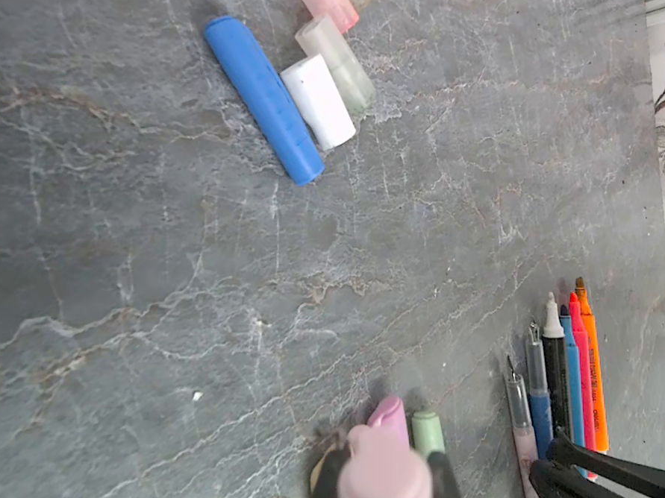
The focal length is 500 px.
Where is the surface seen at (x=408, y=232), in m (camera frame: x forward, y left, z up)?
(0.228, -0.036, 0.008)

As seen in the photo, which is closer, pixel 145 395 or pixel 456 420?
pixel 145 395

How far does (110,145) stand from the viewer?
139 mm

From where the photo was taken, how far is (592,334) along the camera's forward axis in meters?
0.355

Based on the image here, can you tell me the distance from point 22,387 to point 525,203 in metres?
0.281

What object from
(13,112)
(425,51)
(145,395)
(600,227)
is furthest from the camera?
(600,227)

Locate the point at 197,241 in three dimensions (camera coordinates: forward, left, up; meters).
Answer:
(0.156, 0.039, 0.003)

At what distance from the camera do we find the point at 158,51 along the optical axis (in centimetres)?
14.8

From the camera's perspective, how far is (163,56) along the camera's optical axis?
14.9 cm

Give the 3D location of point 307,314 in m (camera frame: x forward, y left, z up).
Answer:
(0.186, 0.008, -0.021)

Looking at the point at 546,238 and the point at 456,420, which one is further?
the point at 546,238

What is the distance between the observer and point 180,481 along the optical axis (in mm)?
152

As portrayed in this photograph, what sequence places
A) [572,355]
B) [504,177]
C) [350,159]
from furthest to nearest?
[572,355] > [504,177] > [350,159]

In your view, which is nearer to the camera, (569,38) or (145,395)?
(145,395)

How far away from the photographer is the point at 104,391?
13.9 centimetres

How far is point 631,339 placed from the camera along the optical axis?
470 mm

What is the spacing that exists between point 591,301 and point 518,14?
22.1 cm

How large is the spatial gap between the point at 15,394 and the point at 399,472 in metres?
0.094

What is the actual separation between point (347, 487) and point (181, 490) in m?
0.092

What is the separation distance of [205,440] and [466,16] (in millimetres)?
243

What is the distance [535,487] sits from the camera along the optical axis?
279mm

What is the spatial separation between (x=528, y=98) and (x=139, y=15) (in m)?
0.267

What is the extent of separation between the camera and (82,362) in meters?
0.135
